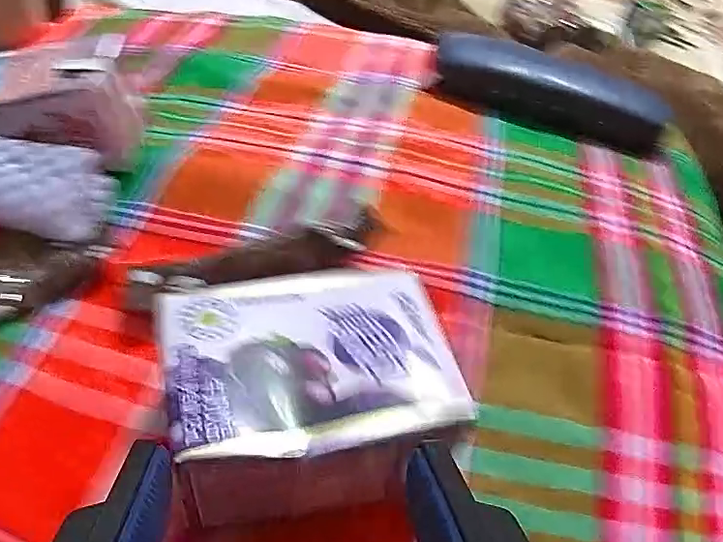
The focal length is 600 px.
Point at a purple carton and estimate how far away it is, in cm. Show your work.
Location: (299, 386)
Edges: (166, 412), (460, 373)
Size in the image = √((460 − 166)² + (412 − 373)²) = 297 px
Actual size ≈ 6.6 cm
Depth = focal length × actual size ÷ size in the image = 600 × 6.6 ÷ 297 = 13.3 cm
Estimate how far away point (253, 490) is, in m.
0.128
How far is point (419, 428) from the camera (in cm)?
12.4
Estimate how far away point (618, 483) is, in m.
0.155
